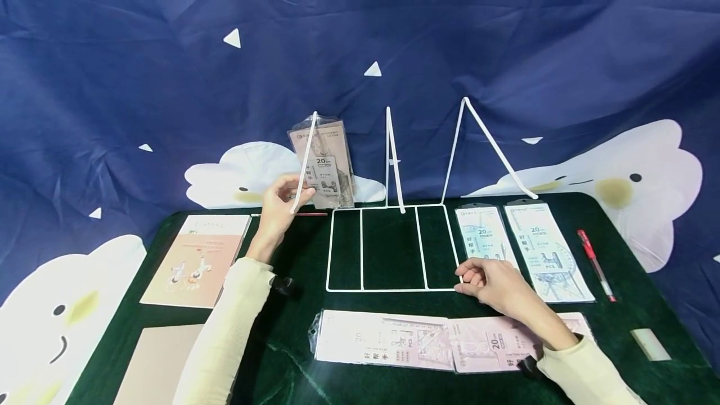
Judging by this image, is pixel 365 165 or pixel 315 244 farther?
pixel 315 244

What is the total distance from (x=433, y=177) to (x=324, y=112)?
0.874 feet

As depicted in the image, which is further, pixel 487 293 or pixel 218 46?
pixel 487 293

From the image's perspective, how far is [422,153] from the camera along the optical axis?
0.500 m

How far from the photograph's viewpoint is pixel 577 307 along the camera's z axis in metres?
0.451

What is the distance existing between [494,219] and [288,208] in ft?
1.402

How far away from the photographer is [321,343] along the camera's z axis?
462mm

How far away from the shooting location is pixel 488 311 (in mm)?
467

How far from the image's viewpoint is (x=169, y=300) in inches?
21.75

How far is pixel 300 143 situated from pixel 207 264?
38.7 cm

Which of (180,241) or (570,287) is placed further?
(180,241)

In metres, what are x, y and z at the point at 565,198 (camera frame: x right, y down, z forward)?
(0.467, -0.010, 0.592)

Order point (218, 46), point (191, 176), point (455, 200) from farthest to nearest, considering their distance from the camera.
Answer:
point (455, 200) > point (191, 176) > point (218, 46)

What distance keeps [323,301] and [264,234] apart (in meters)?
0.188

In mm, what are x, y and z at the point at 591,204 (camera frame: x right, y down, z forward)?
(514, 5, 581)

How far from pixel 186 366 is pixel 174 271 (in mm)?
296

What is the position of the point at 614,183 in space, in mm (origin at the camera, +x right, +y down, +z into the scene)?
(524, -40, 539)

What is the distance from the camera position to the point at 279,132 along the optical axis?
45.3 centimetres

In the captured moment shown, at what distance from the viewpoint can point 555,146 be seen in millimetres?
416

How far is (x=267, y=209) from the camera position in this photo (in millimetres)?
480

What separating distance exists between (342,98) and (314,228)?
1.103 ft

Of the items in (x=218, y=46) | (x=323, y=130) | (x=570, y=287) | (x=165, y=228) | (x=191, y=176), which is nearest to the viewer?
(x=218, y=46)

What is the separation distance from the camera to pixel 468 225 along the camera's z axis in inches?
22.50
